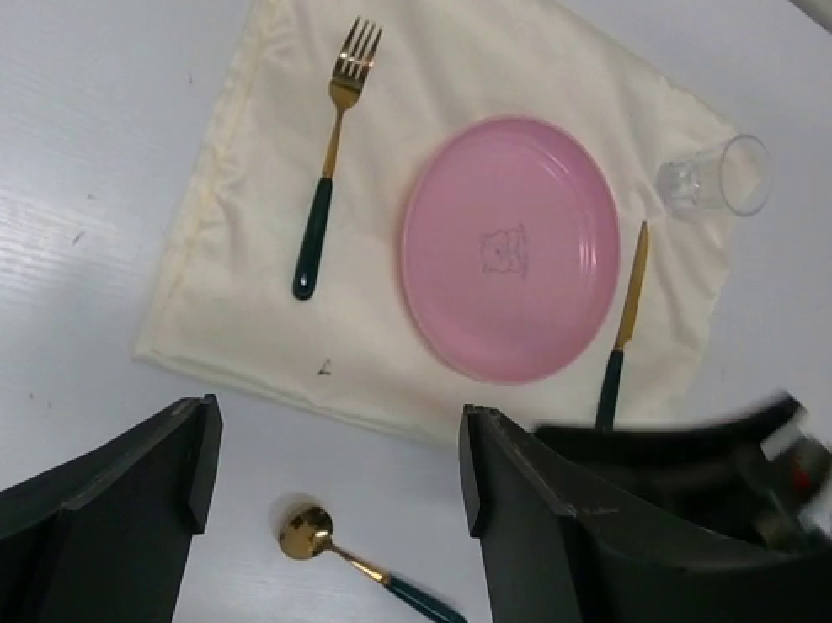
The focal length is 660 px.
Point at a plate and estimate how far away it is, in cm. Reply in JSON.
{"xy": [509, 261], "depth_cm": 51.3}
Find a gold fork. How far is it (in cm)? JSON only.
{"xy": [352, 64], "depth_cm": 45.0}
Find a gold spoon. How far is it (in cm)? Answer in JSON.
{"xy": [307, 524], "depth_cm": 46.1}
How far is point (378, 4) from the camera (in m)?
0.455
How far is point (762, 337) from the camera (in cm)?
64.6
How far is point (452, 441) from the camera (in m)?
0.502
